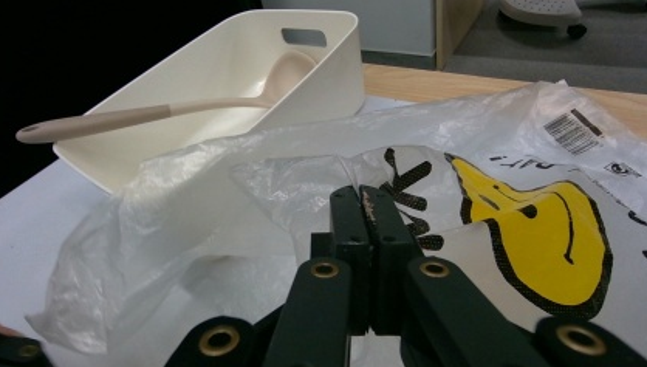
Need depth of point x=166, y=112 from the camera.
1: 1553mm
2: 163mm
3: 732mm
4: 345mm
4
Please compare point x=178, y=53 and point x=36, y=279 and say which is nearer to the camera.
1: point x=178, y=53
2: point x=36, y=279
2
Who's closer to the camera, point x=342, y=16 or point x=530, y=39?
1: point x=342, y=16
2: point x=530, y=39
1
Any idea how far point x=547, y=150 is from point x=342, y=16?
1: 129mm
2: 230mm
2
